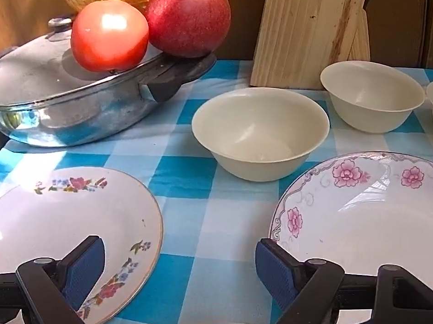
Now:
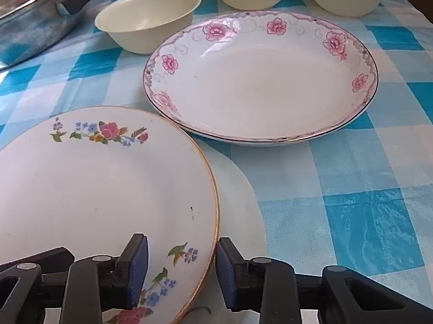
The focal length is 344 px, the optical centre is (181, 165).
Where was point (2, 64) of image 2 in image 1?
[61, 143]
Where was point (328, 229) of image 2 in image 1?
out of view
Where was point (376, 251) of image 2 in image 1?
out of view
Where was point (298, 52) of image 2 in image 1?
[432, 216]
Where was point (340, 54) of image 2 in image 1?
out of view
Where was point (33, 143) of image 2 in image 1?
out of view
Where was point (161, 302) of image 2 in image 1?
out of view
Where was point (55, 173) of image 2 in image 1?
out of view
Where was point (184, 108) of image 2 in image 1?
hidden
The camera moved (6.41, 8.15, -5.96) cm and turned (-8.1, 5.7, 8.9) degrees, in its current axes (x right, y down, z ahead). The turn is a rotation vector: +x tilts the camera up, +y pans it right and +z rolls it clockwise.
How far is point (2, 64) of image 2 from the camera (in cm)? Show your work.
In image 1: (61, 143)
Lens distortion: too large to triangulate
Depth ≈ 38.6 cm
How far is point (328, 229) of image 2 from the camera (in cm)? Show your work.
In image 1: out of view, so can't triangulate
Depth ≈ 18.2 cm
